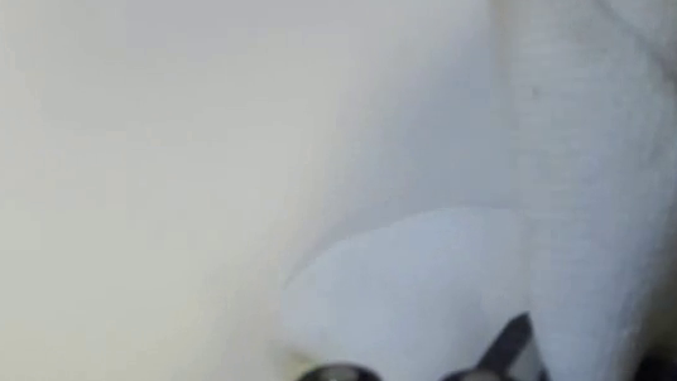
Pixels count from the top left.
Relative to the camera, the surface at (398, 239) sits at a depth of 0.218 meters.
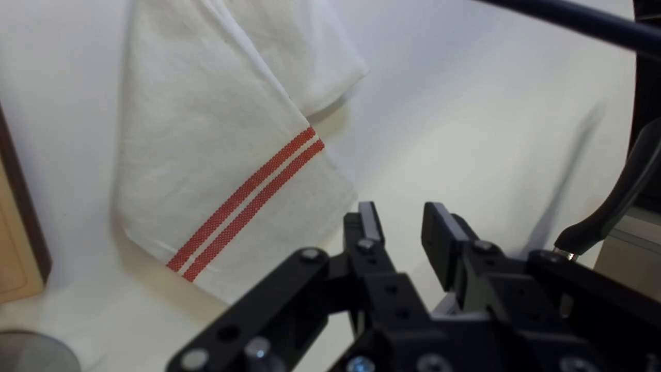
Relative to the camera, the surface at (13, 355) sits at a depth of 0.252 meters.
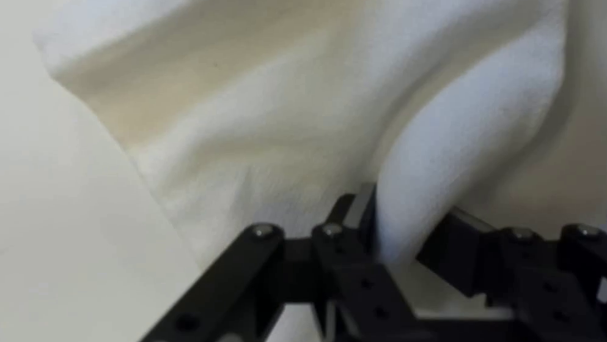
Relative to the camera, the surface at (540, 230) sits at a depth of 0.167 meters.
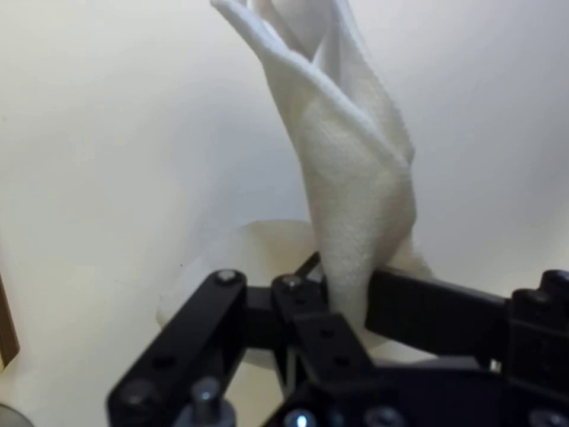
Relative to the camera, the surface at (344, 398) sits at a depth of 0.078 meters.
